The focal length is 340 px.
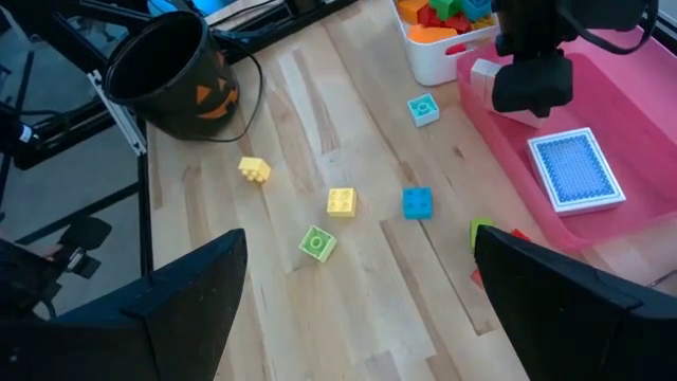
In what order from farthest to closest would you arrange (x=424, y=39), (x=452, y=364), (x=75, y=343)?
(x=424, y=39) > (x=452, y=364) > (x=75, y=343)

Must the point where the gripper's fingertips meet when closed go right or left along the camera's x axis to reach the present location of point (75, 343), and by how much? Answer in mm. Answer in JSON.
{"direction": "left", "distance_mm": 44}

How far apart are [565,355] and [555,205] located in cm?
33.4

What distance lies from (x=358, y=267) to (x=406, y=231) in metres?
0.072

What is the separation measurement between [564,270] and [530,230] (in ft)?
1.109

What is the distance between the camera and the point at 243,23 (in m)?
0.662

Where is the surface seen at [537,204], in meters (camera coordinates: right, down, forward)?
(0.204, 0.018, 0.348)

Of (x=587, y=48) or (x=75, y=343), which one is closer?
(x=75, y=343)

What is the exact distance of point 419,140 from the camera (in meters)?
0.458

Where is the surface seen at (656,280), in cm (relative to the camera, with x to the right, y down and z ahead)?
(30.0, 8.8, 32.0)

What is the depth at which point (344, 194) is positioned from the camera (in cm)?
43.3

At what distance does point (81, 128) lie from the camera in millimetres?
675

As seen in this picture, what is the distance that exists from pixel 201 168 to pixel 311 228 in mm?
237

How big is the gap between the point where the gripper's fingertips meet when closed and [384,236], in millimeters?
311

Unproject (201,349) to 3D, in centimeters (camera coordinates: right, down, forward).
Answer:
(-3.0, 3.6, 7.7)

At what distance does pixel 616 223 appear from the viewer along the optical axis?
0.349 meters

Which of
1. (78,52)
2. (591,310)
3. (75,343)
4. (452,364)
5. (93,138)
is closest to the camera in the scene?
(75,343)

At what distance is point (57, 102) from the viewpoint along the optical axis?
2.415 metres

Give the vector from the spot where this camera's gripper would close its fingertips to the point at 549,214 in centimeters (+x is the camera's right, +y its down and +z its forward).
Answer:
(19.0, 0.7, 21.4)

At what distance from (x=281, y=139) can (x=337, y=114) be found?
93 mm

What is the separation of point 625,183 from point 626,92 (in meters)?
0.122

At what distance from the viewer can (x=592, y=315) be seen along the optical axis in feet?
0.211

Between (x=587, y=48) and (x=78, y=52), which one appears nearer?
(x=587, y=48)

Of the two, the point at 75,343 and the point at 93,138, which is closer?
the point at 75,343

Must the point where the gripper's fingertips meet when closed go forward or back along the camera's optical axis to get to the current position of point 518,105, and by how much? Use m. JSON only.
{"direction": "forward", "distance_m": 0.197}

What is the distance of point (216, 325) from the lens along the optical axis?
0.084m

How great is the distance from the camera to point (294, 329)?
15.55 inches
